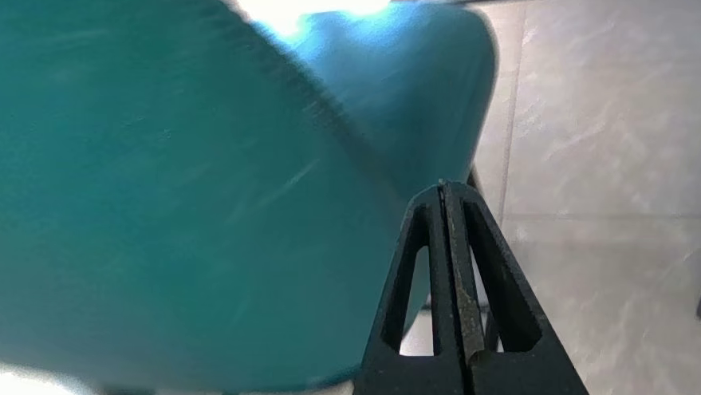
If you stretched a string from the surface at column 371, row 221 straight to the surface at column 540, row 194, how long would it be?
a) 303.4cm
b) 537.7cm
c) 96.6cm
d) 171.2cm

c

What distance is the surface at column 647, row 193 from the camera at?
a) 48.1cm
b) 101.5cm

b

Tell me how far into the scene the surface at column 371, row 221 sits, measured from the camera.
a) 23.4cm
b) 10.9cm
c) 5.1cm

a

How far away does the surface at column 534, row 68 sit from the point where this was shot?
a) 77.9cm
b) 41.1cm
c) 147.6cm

c

